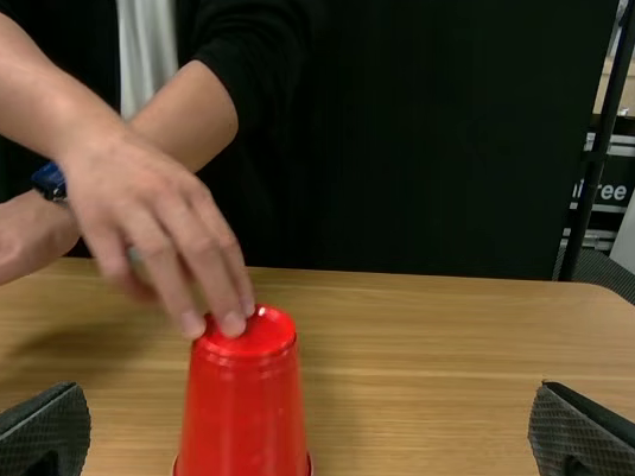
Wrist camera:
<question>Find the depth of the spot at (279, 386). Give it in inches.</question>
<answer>11.0 in</answer>
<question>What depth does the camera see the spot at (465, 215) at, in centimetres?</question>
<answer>90.8 cm</answer>
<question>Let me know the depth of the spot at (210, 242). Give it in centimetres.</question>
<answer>28.3 cm</answer>
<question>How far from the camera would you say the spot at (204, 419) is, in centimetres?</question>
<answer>27.7 cm</answer>
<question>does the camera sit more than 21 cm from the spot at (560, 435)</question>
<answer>no</answer>
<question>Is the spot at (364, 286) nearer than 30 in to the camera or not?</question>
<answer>yes</answer>
